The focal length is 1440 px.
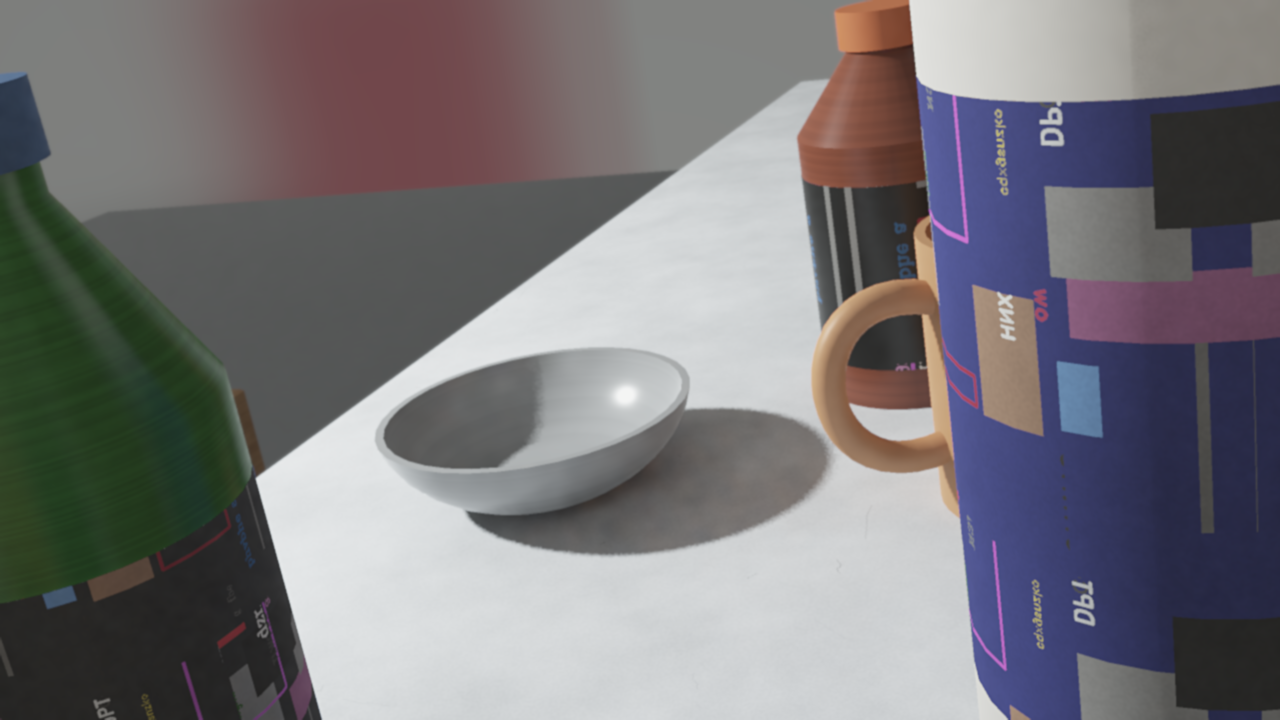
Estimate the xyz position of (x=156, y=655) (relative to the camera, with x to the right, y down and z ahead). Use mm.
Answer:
(-77, 47, 228)

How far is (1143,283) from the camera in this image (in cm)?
20.9

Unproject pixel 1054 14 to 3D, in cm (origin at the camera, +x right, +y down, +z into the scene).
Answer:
(5.8, -4.9, 20.2)

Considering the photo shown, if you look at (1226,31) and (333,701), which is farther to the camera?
(333,701)

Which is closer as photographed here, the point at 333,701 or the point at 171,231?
the point at 333,701

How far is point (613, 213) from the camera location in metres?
4.71

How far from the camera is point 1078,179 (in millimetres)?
209

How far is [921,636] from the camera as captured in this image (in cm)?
36.7

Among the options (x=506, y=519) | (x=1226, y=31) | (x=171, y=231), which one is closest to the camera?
(x=1226, y=31)

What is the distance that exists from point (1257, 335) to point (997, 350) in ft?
0.13

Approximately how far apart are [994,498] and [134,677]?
14.4 centimetres

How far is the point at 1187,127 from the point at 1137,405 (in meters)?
0.04

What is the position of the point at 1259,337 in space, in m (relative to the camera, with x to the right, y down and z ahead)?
(0.089, -0.003, 0.206)

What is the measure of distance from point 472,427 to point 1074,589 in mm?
318

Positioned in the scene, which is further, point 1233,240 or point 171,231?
point 171,231

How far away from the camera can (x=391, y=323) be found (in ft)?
12.87

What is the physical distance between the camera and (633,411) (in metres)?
0.52

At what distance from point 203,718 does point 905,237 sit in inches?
12.31

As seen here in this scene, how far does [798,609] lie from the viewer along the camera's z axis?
15.34 inches

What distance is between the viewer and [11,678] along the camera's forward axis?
22.1cm

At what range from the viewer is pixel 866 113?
0.48 metres

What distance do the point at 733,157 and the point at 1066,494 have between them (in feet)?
2.41

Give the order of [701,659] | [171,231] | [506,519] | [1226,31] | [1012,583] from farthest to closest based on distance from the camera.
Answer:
1. [171,231]
2. [506,519]
3. [701,659]
4. [1012,583]
5. [1226,31]
